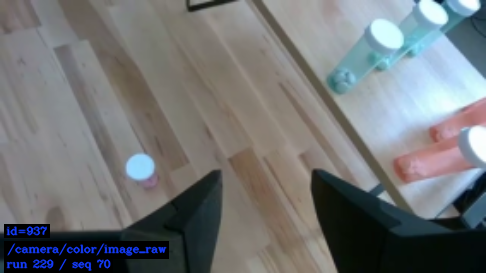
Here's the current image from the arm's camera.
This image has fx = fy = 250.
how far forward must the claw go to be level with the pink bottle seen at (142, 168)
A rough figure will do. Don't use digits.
five inches
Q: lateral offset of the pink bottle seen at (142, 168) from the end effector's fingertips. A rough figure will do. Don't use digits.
left by five inches
